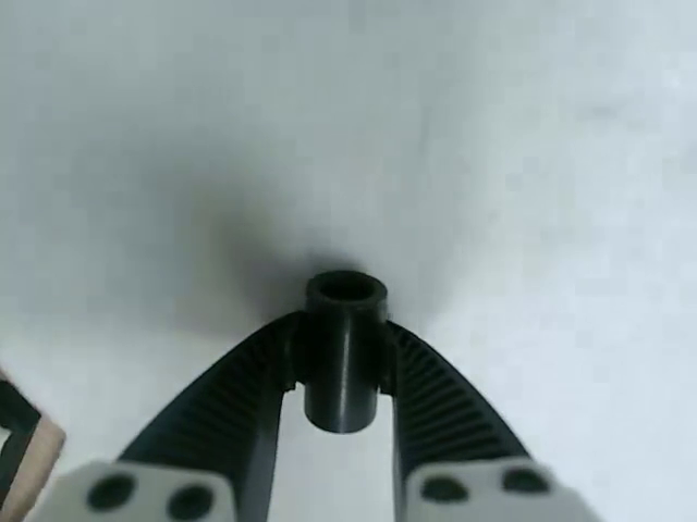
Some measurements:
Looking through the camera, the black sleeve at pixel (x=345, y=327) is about 0.122 m away.
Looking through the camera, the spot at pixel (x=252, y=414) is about 0.096 m away.
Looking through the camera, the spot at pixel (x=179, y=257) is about 0.143 m away.
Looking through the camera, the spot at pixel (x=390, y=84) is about 0.124 m away.
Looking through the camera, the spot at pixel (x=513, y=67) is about 0.123 m away.
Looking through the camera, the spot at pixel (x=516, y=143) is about 0.131 m away.
